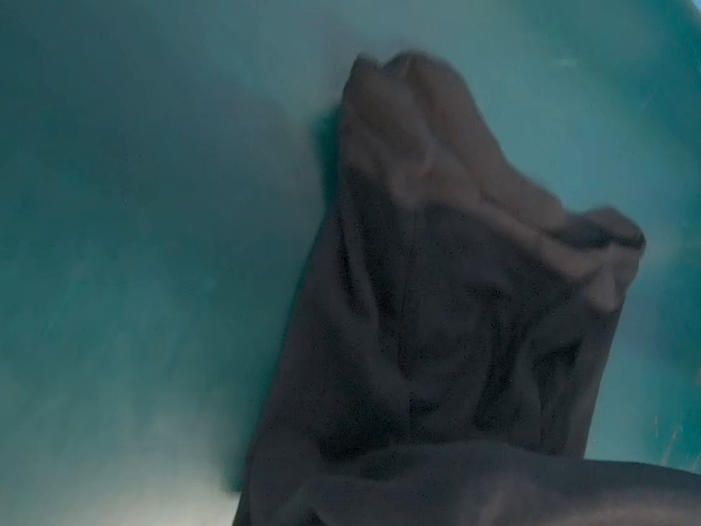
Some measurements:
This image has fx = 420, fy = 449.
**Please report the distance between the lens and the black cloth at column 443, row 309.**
23.5 cm.

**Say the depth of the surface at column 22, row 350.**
18.5 cm.

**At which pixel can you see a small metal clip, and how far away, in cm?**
Not in the image.

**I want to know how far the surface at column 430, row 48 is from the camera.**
24.9 cm.

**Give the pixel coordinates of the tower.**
No tower in this image.

